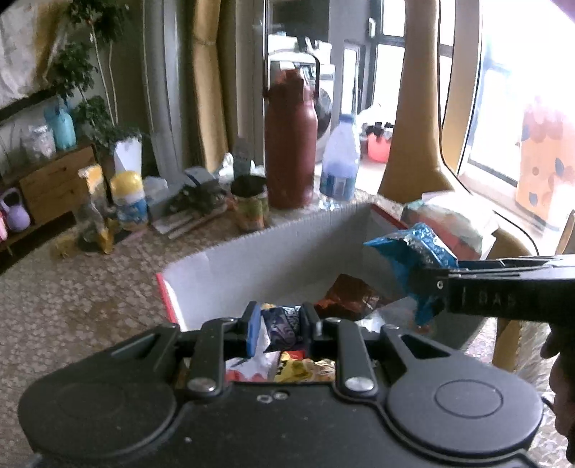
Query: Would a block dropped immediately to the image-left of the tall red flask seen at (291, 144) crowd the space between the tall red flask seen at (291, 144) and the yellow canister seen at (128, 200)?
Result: Yes
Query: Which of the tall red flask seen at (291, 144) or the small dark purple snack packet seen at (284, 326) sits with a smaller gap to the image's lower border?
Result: The small dark purple snack packet
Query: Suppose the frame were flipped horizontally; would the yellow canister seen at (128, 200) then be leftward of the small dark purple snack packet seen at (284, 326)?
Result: No
